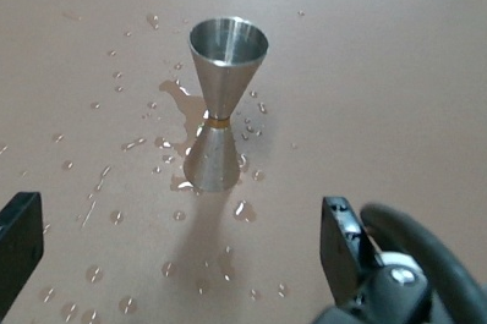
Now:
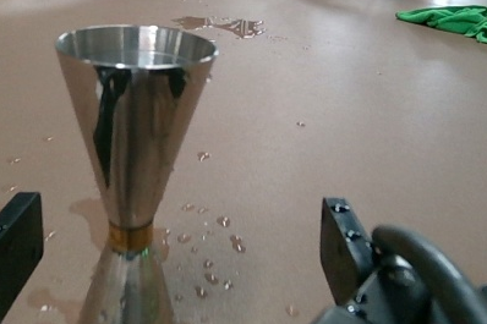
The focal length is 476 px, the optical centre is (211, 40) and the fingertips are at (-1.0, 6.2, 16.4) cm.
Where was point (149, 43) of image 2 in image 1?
[234, 40]
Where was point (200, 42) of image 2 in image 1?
[259, 37]
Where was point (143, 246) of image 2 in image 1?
[226, 126]
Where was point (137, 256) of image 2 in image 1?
[222, 130]
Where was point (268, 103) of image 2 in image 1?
out of view
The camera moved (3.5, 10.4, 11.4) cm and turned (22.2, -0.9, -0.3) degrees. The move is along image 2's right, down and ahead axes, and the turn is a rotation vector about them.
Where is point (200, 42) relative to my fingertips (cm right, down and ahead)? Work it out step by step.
In image 1: (259, 37)
Lens distortion: small
With the camera's turn undone = (259, 37) rotated by (-22.2, 0.9, 0.3) degrees = (270, 231)
Shift in y = 231 - 42 = 189 px
Pixels from centre = 231 - 40 = 191 px
Depth = (focal length * move down - pixels from centre * move ahead) / shift = (476 * 10.4 - 191 * 11.4) / 189 = (4950.4 - 2177.4) / 189 = 2773 / 189 = 14.7 cm
Right of the camera = (x - centre x) * depth / focal length = (200 - 211) * 14.7 / 476 = -0.3 cm
Down from the camera = (y - centre y) * depth / focal length = (42 - 40) * 14.7 / 476 = 0.1 cm
Offset = (right, down, depth) - fingertips = (-0.3, 0.1, 14.7) - (-1.0, 6.2, 16.4) = (0.7, -6.1, -1.7) cm
Would closing now pinch that exact spot? no
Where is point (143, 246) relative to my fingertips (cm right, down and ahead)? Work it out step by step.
In image 1: (226, 126)
Lens distortion: small
With the camera's turn undone = (226, 126) rotated by (-22.2, 0.9, 0.3) degrees = (236, 343)
Shift in y = 343 - 246 = 97 px
Pixels from centre = 343 - 40 = 303 px
Depth = (focal length * move down - pixels from centre * move ahead) / shift = (476 * 10.4 - 303 * 11.4) / 97 = (4950.4 - 3454.2) / 97 = 1496.2 / 97 = 15.4 cm
Right of the camera = (x - centre x) * depth / focal length = (143 - 211) * 15.4 / 476 = -2.2 cm
Down from the camera = (y - centre y) * depth / focal length = (246 - 40) * 15.4 / 476 = 6.7 cm
Offset = (right, down, depth) - fingertips = (-2.2, 6.7, 15.4) - (-1.0, 6.2, 16.4) = (-1.2, 0.5, -1.0) cm
Would closing now pinch that exact spot? yes
